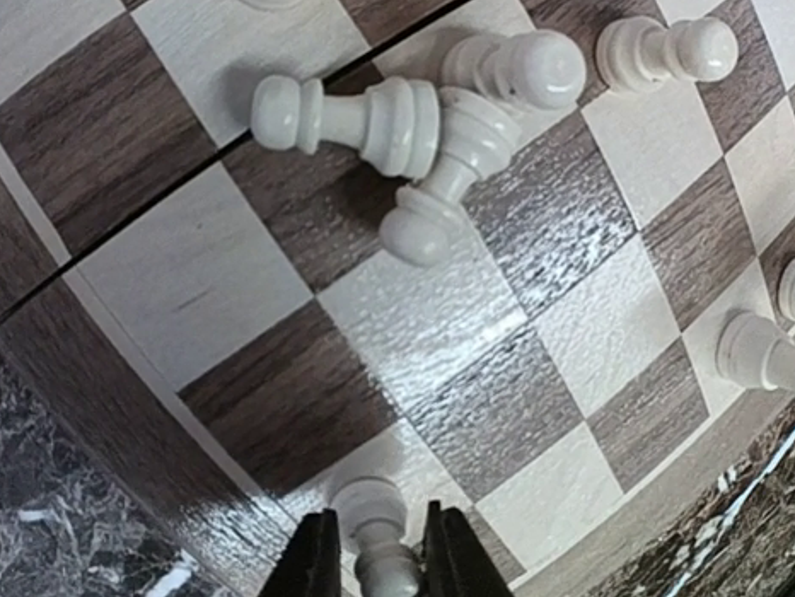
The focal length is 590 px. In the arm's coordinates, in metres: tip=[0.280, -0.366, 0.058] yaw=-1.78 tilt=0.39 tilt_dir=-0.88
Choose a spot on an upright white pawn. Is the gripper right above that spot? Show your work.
Upright white pawn: pixel (381, 538)
Going straight down, the gripper lands at: (383, 534)
Gap right in the picture ≈ 0.001 m
Gap up in the picture ≈ -0.003 m
Picture right, in the arm's axes = (cos(yaw), sin(yaw)) = (cos(-1.78), sin(-1.78)) = (-0.208, -0.978)
Picture up, in the arm's axes = (-sin(yaw), cos(yaw)) = (0.978, -0.208)
Move = gap right × picture right + gap up × picture up = 0.001 × (-0.208, -0.978) + (-0.003) × (0.978, -0.208) = (-0.003, 0.000) m
Goal = tip + move = (0.280, -0.366) + (-0.003, 0.000) = (0.277, -0.366) m
Distance to move = √((-0.003)² + 0.000²) = 0.003 m
Lined up (within 0.02 m)? 0.003 < 0.02, so yes
